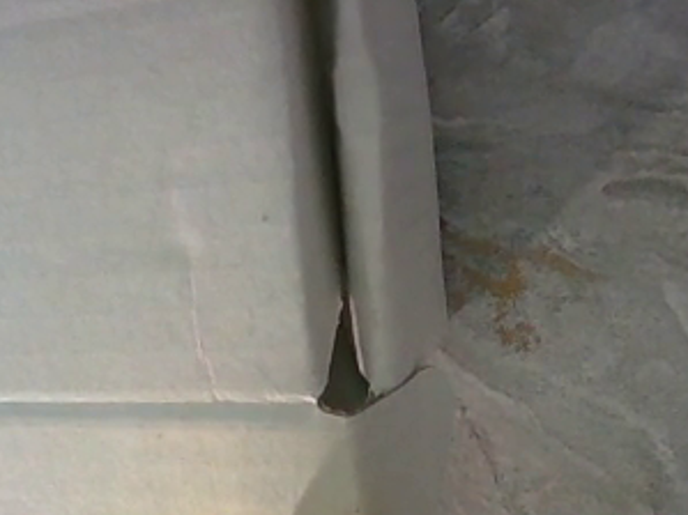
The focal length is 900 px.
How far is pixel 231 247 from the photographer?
8.8cm

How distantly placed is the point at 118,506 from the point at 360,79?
5.2 cm

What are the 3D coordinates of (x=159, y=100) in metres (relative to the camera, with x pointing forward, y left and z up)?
(0.089, 0.018, 0.016)

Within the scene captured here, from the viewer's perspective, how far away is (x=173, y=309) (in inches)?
3.61

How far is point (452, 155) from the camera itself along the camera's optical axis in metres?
0.119

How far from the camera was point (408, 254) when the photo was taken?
9.9 cm

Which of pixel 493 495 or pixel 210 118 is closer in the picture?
pixel 210 118

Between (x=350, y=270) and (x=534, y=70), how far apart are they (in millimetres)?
42

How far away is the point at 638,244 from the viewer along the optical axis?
0.368 ft

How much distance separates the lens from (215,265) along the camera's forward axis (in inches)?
3.52

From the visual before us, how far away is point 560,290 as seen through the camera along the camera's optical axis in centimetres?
11.6

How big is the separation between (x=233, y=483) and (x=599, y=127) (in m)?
0.062

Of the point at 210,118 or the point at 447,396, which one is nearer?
the point at 210,118

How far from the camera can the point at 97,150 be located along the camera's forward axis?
0.305 feet

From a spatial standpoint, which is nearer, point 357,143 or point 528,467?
point 357,143

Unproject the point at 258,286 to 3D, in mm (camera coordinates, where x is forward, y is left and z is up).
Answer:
(88, 8, -3)

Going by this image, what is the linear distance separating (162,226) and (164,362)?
14 millimetres

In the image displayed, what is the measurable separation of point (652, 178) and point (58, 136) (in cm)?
7.0

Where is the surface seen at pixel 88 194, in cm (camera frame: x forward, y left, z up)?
(9.4, 2.7, 0.7)

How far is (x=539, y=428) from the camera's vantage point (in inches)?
4.70

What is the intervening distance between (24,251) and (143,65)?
0.084 ft
